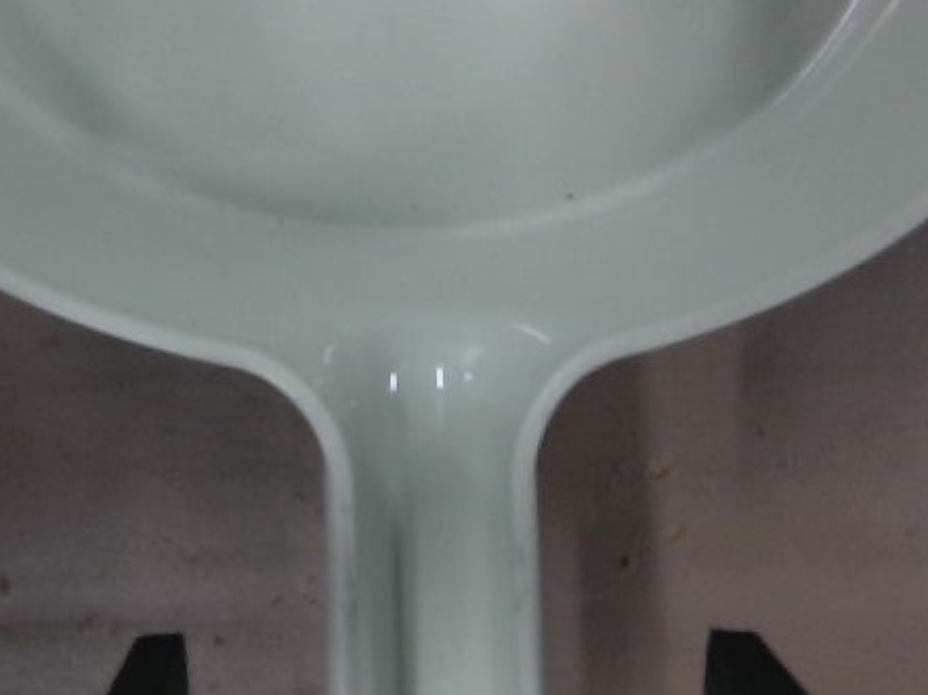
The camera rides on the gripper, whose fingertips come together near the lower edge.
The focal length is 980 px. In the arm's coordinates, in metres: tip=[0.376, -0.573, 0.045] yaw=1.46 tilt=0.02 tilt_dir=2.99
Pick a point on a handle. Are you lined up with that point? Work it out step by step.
Handle: at (431, 452)
Where the gripper would land: (443, 666)
Offset right in the picture ≈ -0.002 m
Offset up in the picture ≈ 0.039 m
Picture right, in the arm's axes = (cos(yaw), sin(yaw)) = (cos(1.46), sin(1.46)) = (0.111, 0.994)
Picture up, in the arm's axes = (-sin(yaw), cos(yaw)) = (-0.994, 0.111)
Move = offset right * picture right + offset up * picture up = -0.002 * (0.111, 0.994) + 0.039 * (-0.994, 0.111) = (-0.039, 0.002) m
Target = tip + move = (0.376, -0.573) + (-0.039, 0.002) = (0.337, -0.571) m
Distance to move = sqrt((-0.039)^2 + 0.002^2) = 0.039 m
Lined up (within 0.02 m)? 0.039 >= 0.02, so no
